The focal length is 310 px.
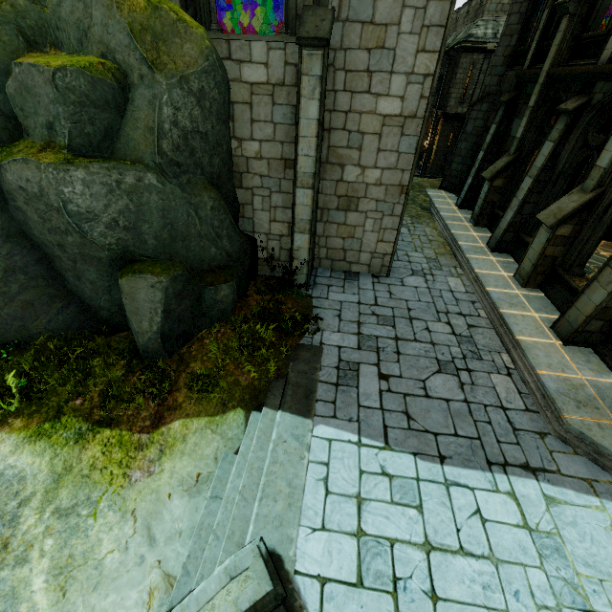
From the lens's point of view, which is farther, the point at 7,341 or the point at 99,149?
the point at 7,341

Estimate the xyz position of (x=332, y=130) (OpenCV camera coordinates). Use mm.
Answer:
(695, -4637, 8086)

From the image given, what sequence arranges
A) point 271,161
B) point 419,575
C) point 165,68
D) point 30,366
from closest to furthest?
point 419,575
point 165,68
point 30,366
point 271,161

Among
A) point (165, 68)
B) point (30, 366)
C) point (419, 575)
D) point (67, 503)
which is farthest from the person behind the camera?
point (30, 366)

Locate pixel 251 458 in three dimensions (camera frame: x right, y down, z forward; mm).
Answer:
(-918, 2591, 5199)

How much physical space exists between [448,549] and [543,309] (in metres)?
7.20

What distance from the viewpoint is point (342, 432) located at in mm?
5629

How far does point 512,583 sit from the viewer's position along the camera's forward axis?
13.2 ft

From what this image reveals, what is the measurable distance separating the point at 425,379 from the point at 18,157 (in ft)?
28.4

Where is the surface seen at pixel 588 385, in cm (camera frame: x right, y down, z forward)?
(594, 168, 644)

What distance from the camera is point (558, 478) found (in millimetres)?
5148

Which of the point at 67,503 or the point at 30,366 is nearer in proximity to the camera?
the point at 67,503

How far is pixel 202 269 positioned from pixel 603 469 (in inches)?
340

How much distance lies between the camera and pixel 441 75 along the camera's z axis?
89.9 ft

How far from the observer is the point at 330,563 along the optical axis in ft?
13.5

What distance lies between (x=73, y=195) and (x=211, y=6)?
5715 millimetres

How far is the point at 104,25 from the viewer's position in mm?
5281

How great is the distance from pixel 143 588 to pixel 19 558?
199cm

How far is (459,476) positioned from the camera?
5098 millimetres

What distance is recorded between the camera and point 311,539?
430 centimetres

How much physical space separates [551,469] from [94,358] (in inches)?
364

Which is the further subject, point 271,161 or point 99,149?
point 271,161

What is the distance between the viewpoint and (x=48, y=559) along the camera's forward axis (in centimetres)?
456
